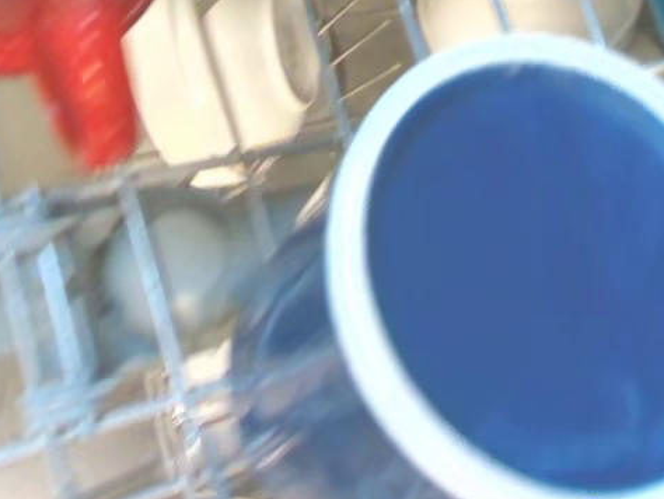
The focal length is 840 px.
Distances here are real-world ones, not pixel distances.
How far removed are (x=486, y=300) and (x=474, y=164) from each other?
2.4 centimetres

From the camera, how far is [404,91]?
13.9 centimetres

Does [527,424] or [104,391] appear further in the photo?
[104,391]

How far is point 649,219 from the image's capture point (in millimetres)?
152

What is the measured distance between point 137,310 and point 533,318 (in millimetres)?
119

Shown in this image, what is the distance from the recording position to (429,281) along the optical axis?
137 millimetres

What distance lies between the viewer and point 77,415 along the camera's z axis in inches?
7.82

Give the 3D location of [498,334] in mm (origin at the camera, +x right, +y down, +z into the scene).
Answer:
(28, 14, 138)

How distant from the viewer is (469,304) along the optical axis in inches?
5.44

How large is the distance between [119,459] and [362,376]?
18.84 inches

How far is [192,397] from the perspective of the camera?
20.9 cm

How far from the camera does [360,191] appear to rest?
0.131m

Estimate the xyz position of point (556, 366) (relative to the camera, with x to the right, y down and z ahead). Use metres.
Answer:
(0.037, 0.020, 0.138)

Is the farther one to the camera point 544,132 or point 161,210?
point 161,210

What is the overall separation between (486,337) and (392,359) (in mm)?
21

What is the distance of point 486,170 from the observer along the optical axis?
0.145m

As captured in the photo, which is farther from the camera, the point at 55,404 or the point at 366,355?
the point at 55,404
